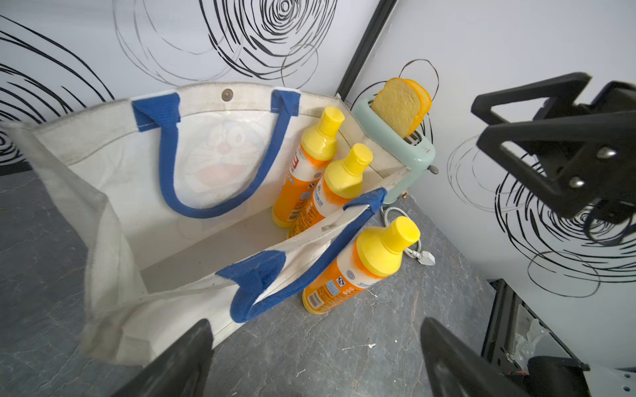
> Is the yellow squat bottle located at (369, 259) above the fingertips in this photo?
Yes
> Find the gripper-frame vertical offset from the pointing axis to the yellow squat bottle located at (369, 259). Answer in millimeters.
Down: 69 mm
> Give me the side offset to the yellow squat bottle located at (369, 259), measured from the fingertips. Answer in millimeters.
Right: 57 mm
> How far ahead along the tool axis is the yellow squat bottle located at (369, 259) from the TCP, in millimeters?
120 mm
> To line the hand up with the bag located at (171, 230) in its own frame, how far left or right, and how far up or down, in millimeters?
Left: 194 mm, then down: 79 mm
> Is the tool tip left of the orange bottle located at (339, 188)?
Yes
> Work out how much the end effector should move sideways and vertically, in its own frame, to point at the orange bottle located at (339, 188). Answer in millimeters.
Right: 29 mm, then down: 24 mm
